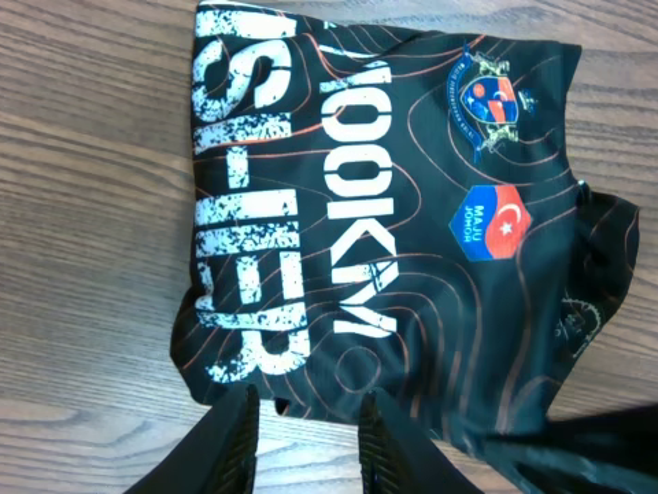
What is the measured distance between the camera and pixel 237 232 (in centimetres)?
19.9

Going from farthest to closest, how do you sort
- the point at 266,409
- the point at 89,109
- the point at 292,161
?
1. the point at 266,409
2. the point at 89,109
3. the point at 292,161

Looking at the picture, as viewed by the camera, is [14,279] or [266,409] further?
[266,409]

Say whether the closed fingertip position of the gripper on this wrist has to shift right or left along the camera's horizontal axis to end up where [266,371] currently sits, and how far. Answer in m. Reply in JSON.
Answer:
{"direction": "left", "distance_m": 0.026}

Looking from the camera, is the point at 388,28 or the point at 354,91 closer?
the point at 354,91

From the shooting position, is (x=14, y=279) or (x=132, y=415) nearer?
(x=14, y=279)

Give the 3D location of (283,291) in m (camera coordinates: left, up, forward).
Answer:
(0.022, -0.021, 0.206)

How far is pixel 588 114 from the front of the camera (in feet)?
0.836

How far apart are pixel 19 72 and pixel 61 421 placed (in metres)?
0.196

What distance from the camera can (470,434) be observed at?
22.1 centimetres

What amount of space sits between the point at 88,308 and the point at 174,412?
0.269 feet

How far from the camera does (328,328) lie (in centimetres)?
21.5

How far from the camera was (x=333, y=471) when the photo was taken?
0.973 feet

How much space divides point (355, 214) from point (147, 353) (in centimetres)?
14.9

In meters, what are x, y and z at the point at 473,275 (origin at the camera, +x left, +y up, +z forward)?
(-0.070, -0.014, 0.219)

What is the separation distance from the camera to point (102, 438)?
0.870 feet

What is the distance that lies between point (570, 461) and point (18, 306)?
282 millimetres

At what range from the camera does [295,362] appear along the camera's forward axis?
0.713 feet

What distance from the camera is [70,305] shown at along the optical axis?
0.240m

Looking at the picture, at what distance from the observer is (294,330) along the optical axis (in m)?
0.212

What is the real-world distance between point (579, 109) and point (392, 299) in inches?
6.08

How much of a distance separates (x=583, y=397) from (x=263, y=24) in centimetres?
30.9

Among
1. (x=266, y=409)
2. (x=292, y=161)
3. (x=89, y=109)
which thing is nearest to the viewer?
(x=292, y=161)

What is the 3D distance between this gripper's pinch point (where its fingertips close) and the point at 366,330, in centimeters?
12.5

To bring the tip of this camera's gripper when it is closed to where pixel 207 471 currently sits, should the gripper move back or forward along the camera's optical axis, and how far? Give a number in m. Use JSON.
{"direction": "back", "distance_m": 0.036}

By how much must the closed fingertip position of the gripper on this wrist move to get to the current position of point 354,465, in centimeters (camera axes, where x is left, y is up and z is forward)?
(-2.1, -11.3, 20.3)

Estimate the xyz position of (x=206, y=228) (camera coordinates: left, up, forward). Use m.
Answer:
(0.055, 0.008, 0.199)
